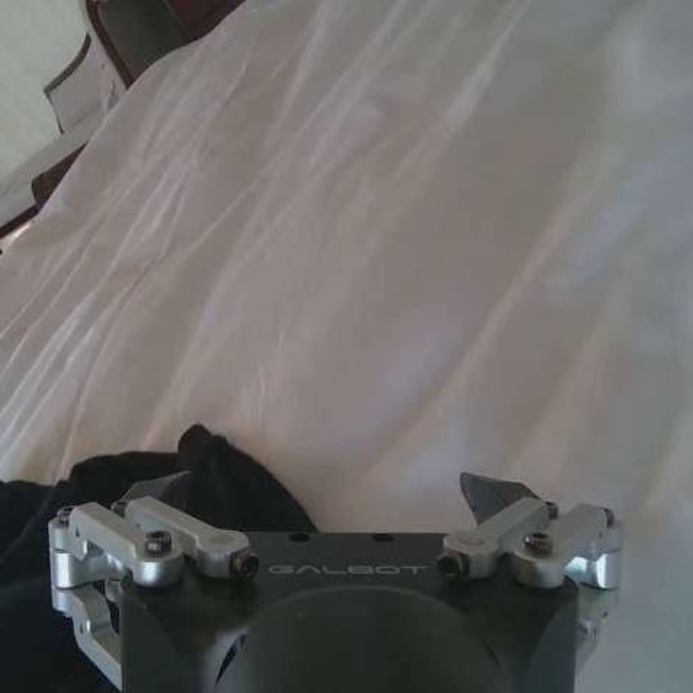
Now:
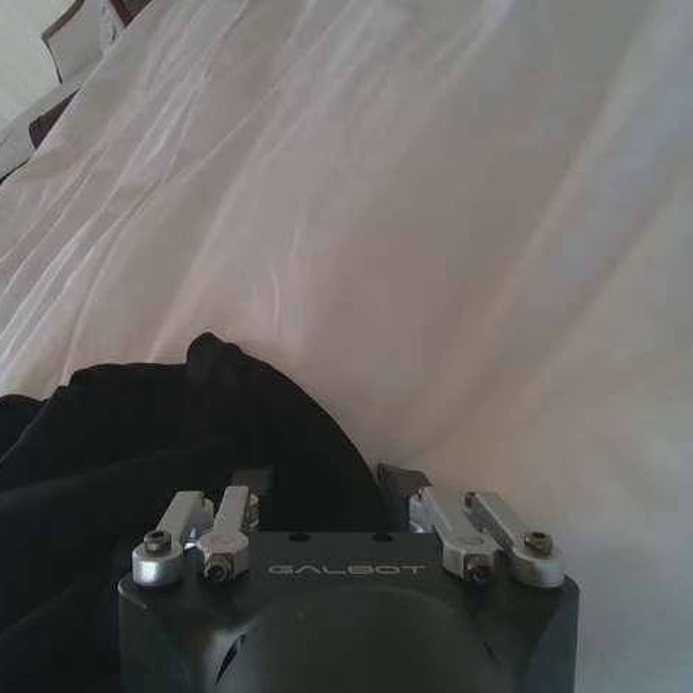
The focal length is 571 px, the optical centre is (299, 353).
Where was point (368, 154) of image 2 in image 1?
[346, 252]
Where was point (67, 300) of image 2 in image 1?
[69, 378]
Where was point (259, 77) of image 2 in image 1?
[248, 159]
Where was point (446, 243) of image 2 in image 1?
[415, 347]
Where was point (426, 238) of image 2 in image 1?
[397, 341]
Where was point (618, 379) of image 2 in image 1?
[561, 493]
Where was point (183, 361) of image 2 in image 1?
[175, 450]
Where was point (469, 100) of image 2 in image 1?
[436, 206]
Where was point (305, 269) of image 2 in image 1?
[289, 365]
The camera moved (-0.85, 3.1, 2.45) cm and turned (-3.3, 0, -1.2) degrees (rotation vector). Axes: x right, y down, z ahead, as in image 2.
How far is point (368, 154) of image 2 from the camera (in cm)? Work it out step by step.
Same point in image 1: (346, 252)
Lens distortion: small
Corrected for the turn = (346, 252) rotated by (3.3, 0, 1.2) degrees = (349, 219)
Parallax in y = 219 − 154 = 65 px
Pixels from centre = 219 − 353 = -134 px
Depth = (focal length × move down − pixels from centre × move ahead) ÷ parallax = (571 × 3.1 − (-134) × 2.45) ÷ 65 = (1770.1 − (-328.3)) ÷ 65 = 2098.4 ÷ 65 = 32.3 cm
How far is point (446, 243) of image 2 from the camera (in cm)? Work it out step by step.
Same point in image 1: (415, 347)
Lens distortion: small
Corrected for the turn = (415, 347) rotated by (3.3, 0, 1.2) degrees = (416, 316)
Parallax in y = 316 − 243 = 73 px
Pixels from centre = 316 − 353 = -37 px
Depth = (focal length × move down − pixels from centre × move ahead) ÷ parallax = (571 × 3.1 − (-37) × 2.45) ÷ 73 = (1770.1 − (-90.65)) ÷ 73 = 1860.75 ÷ 73 = 25.5 cm
